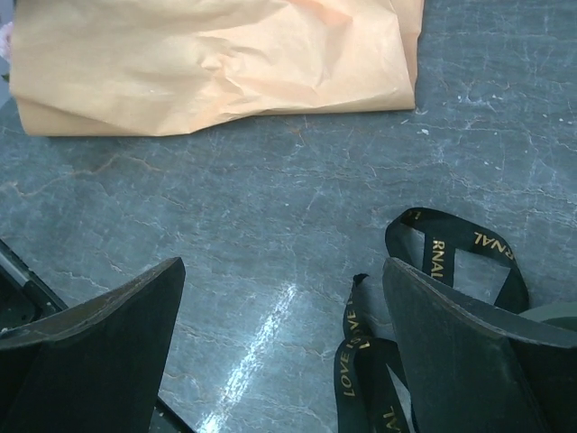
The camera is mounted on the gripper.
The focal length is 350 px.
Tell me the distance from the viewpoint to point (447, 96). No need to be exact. The camera is 36 centimeters from point (447, 96).
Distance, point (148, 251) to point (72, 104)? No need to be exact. roughly 21 centimeters
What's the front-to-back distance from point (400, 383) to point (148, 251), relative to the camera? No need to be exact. Close to 11 centimeters.
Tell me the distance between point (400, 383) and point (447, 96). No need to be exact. Approximately 28 centimeters.
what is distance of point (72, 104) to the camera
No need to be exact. 42 centimeters from the camera.
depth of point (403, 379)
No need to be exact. It's roughly 27 centimeters from the lens.
